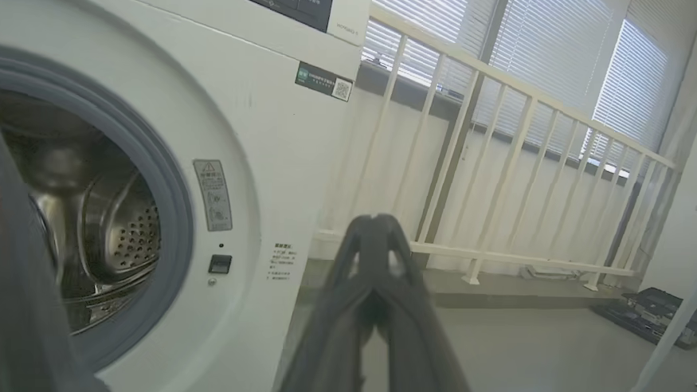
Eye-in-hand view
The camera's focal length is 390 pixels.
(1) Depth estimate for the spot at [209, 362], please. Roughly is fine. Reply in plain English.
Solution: The spot at [209, 362] appears at a camera distance of 0.5 meters.
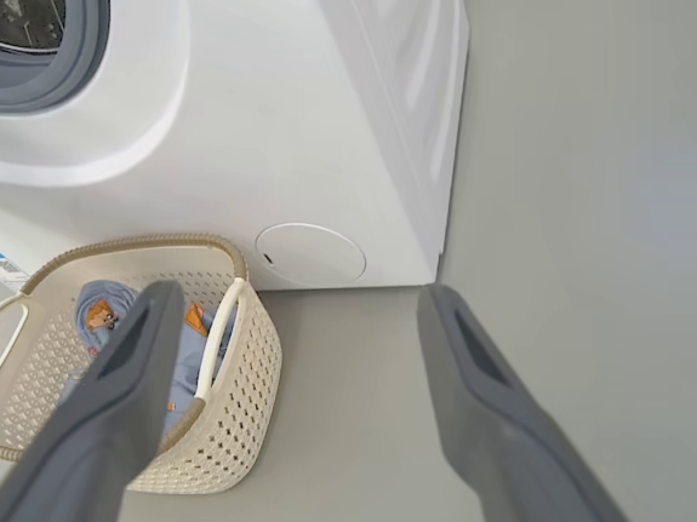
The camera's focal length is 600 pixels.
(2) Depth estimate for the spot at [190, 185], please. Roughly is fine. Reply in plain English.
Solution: The spot at [190, 185] appears at a camera distance of 0.5 meters.
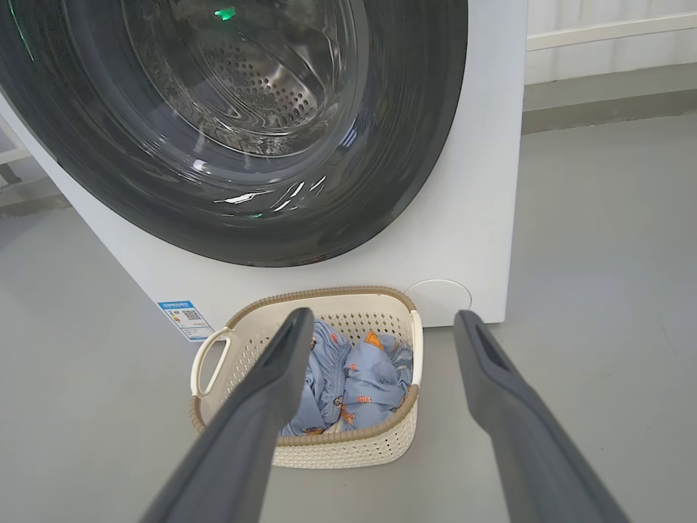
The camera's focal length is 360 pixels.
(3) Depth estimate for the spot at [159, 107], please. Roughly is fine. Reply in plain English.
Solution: The spot at [159, 107] appears at a camera distance of 0.4 meters.
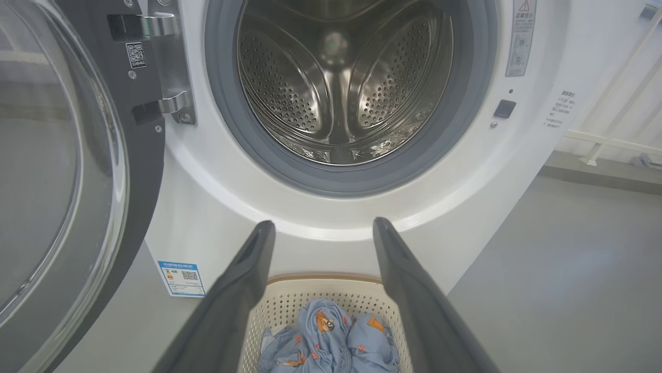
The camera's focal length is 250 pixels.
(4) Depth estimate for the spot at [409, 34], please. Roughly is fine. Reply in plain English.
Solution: The spot at [409, 34] appears at a camera distance of 0.5 meters.
